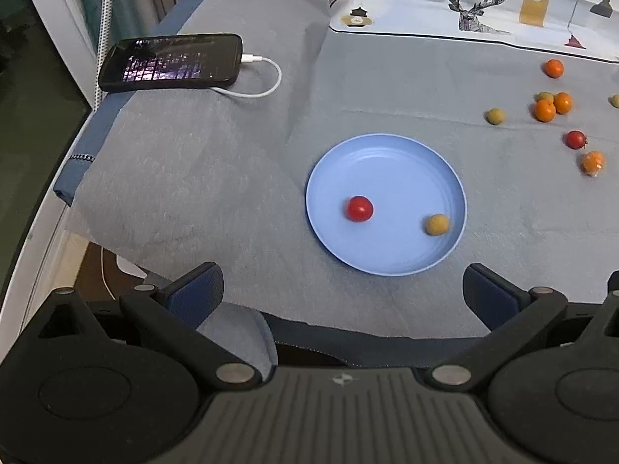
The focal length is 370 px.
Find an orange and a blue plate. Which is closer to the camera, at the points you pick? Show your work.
Orange: at (563, 102), depth ~ 56.1 cm
Blue plate: at (409, 184), depth ~ 48.0 cm
Depths: 48.0 < 56.1
Closer to the camera: blue plate
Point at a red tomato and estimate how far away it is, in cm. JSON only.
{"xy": [360, 207], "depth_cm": 43.7}
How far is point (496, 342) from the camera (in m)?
0.070
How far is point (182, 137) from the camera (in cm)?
32.9
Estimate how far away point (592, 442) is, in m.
0.036
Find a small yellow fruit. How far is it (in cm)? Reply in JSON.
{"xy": [437, 225], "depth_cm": 43.8}
